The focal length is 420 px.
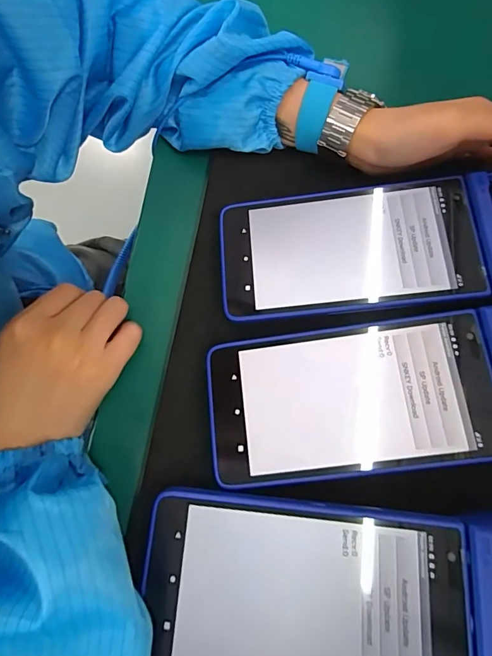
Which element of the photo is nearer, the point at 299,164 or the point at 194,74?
the point at 194,74

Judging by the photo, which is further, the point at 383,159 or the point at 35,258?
the point at 35,258

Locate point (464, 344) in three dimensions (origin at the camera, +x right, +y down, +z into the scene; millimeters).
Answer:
(126, 6, 238)

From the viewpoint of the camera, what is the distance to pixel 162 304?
0.339 metres

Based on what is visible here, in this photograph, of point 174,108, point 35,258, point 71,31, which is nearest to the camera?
point 71,31

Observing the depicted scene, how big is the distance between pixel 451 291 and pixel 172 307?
204 mm

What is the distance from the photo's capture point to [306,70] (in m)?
0.253

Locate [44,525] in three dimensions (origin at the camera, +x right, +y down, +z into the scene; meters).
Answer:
(-0.088, 0.082, 0.214)

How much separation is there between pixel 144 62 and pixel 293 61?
10.1cm

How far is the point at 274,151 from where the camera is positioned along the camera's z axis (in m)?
0.296

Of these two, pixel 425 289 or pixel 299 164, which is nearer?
pixel 425 289

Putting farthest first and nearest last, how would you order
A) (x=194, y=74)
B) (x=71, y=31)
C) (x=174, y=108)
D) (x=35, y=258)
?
1. (x=35, y=258)
2. (x=174, y=108)
3. (x=194, y=74)
4. (x=71, y=31)

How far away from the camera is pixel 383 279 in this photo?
0.938 feet

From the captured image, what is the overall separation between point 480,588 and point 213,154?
0.980 ft

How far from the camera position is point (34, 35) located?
203mm

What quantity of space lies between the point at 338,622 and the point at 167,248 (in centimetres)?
25.7

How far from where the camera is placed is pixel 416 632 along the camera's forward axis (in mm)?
225

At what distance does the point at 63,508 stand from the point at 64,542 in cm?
1.4

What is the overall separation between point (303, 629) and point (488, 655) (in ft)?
0.279

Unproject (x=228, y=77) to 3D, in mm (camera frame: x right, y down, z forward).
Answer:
(-12, -171, 253)

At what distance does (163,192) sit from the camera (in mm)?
325

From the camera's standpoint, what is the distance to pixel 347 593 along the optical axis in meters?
0.235

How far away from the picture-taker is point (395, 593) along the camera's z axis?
229mm
